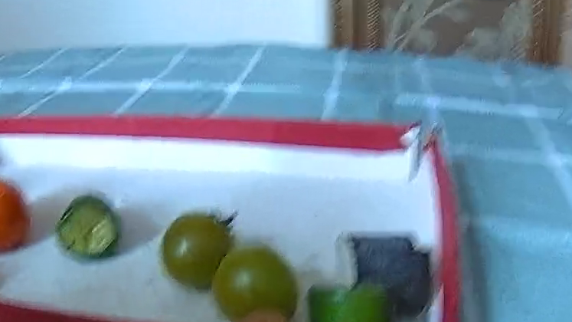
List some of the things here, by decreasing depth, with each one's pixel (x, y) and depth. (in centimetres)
green round fruit: [89, 227], 27.8 cm
green round fruit: [194, 246], 25.0 cm

